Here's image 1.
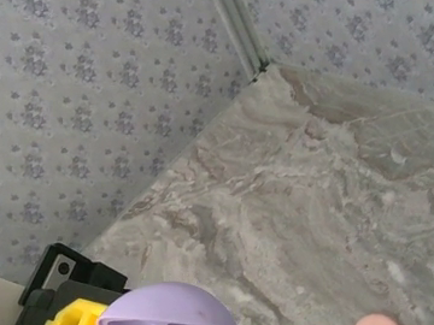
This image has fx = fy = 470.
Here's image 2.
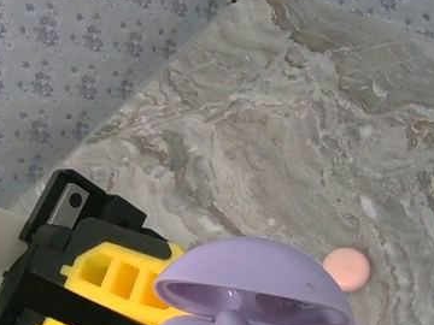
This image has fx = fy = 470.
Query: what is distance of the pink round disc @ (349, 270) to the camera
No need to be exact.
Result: 0.52 m.
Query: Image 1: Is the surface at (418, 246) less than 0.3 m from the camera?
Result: No.
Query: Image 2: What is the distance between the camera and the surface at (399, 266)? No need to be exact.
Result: 0.52 m.
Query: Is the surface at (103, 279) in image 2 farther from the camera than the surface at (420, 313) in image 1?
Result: No.
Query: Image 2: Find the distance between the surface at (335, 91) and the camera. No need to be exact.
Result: 0.69 m.
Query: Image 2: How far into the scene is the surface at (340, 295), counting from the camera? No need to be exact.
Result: 0.10 m.
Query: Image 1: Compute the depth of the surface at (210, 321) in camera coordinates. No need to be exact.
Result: 0.13 m.
